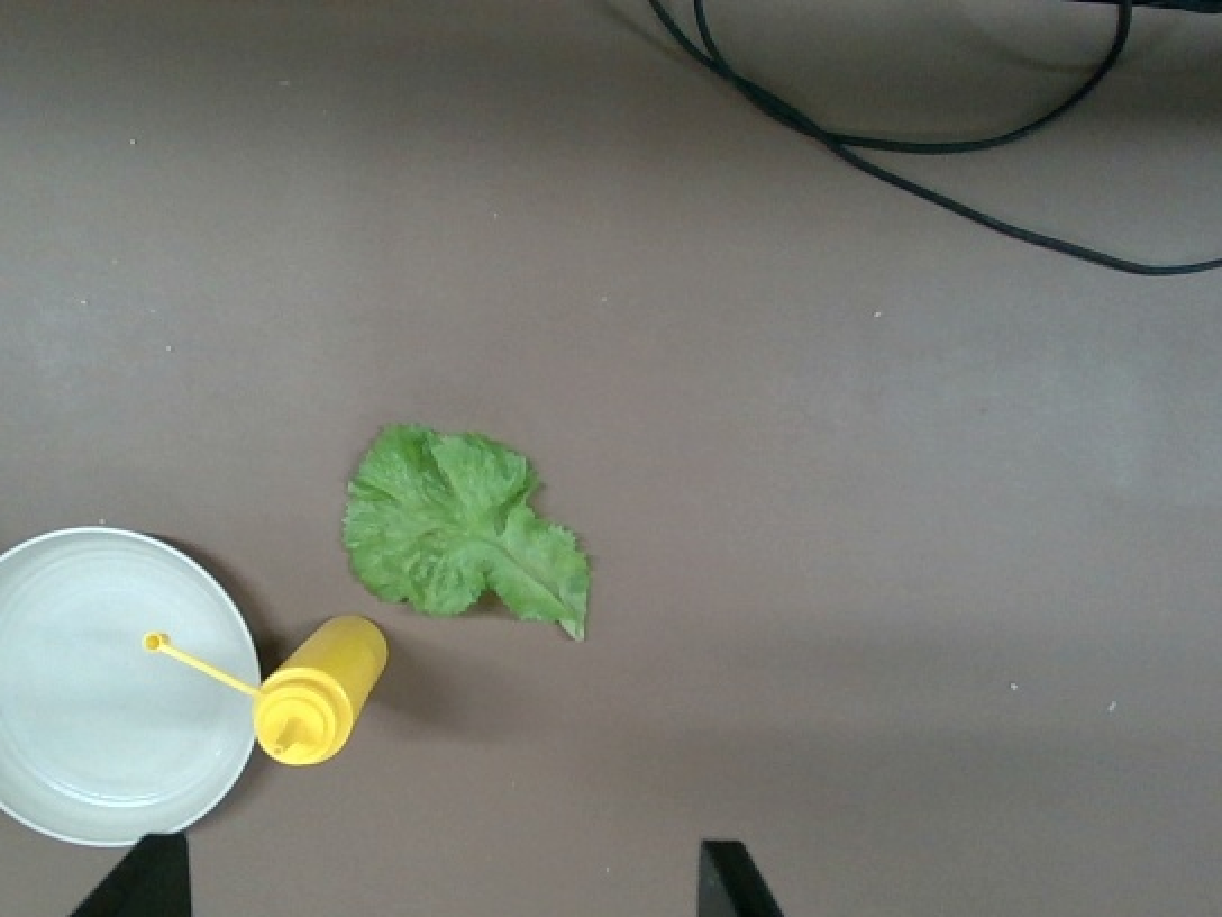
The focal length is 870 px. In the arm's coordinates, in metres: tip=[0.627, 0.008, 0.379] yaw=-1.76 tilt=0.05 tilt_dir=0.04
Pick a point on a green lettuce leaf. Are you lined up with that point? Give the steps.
Green lettuce leaf: pixel (445, 529)
Where the gripper would land: (492, 599)
Error right in the image ≈ -0.028 m
Error up in the image ≈ 0.045 m
Image right, in the arm's axes = (cos(yaw), sin(yaw)) = (cos(-1.76), sin(-1.76)) = (-0.188, -0.982)
Image up, in the arm's axes = (-sin(yaw), cos(yaw)) = (0.982, -0.188)
Move = error right × image right + error up × image up = -0.028 × (-0.188, -0.982) + 0.045 × (0.982, -0.188) = (0.049, 0.019) m
Target = tip + move = (0.627, 0.008) + (0.049, 0.019) = (0.676, 0.027) m
Distance to move = √(0.049² + 0.019²) = 0.053 m
Lined up (within 0.02 m)? 0.053 ≥ 0.02, so no
